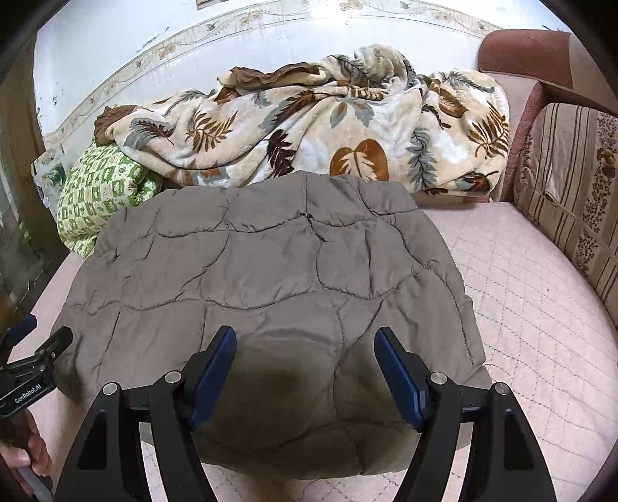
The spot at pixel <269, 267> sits 19.1 cm from the camera.
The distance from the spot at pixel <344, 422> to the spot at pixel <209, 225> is 22.7 cm.
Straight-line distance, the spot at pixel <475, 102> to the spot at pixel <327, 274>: 54.5 cm.
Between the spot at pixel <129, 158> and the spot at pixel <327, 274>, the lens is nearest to the spot at pixel <327, 274>.
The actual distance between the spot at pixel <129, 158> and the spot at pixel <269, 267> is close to 47.7 cm.
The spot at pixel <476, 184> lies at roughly 34.0 cm from the camera.
